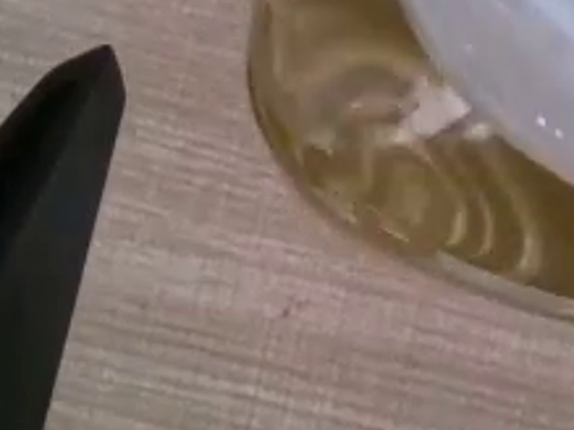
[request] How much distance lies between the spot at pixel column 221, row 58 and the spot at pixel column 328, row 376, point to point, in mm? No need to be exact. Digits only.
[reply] 78
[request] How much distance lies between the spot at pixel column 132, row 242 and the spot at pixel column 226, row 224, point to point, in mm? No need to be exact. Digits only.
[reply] 22
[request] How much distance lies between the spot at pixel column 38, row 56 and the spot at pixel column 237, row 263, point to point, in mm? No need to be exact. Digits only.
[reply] 69
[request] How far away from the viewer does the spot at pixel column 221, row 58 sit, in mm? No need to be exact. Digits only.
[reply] 204
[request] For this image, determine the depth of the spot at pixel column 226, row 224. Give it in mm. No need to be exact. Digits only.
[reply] 205
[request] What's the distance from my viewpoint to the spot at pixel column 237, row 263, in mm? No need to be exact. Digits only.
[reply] 204
